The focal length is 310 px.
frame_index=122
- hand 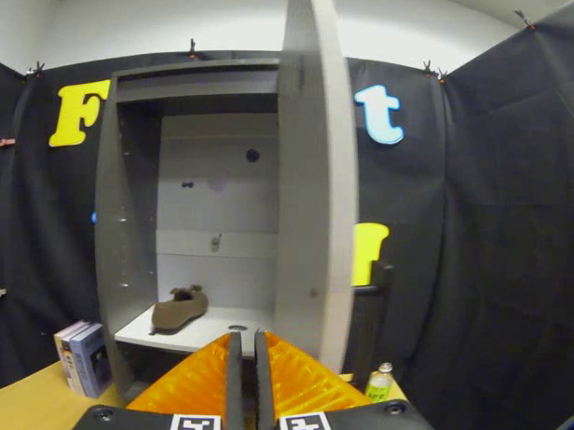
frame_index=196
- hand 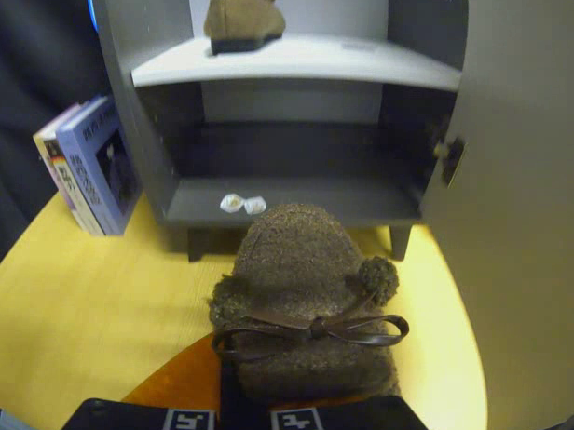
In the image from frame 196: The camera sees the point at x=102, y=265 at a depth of 40.6 centimeters.
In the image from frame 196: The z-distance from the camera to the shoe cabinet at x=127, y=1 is 18.8 centimeters.
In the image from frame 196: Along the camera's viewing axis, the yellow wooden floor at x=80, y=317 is 32.5 centimeters out.
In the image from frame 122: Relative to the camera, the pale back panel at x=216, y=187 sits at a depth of 79.9 centimeters.
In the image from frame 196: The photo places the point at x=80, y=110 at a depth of 36.5 centimeters.
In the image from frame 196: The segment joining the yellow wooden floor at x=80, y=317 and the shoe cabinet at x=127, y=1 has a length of 44.3 centimeters.
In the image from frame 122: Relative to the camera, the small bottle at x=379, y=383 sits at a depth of 58.7 centimeters.
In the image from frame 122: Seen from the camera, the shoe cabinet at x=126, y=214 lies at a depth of 58.3 centimeters.
